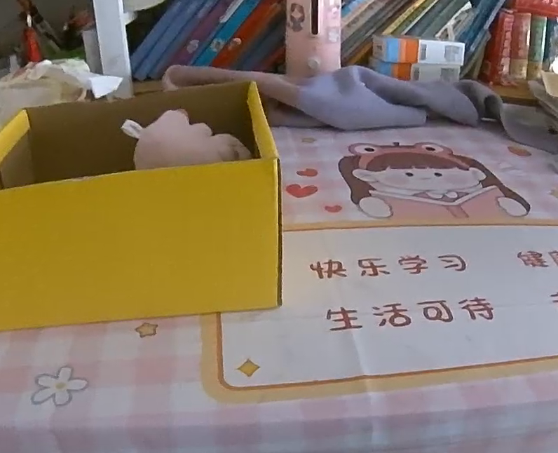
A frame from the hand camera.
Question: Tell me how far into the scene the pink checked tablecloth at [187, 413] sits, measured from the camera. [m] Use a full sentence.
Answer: The pink checked tablecloth at [187, 413] sits 0.298 metres from the camera.

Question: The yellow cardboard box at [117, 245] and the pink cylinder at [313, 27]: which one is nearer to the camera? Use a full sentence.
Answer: Depth-wise, of the yellow cardboard box at [117, 245] and the pink cylinder at [313, 27], the nearer is the yellow cardboard box.

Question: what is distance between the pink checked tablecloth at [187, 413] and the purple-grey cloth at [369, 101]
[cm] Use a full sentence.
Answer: The pink checked tablecloth at [187, 413] and the purple-grey cloth at [369, 101] sit about 54.1 centimetres from each other.

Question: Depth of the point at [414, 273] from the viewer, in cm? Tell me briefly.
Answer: The depth of the point at [414, 273] is 42.6 centimetres.

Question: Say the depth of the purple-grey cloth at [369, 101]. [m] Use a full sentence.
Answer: The range from the camera to the purple-grey cloth at [369, 101] is 0.717 metres.

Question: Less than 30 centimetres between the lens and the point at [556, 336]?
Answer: no

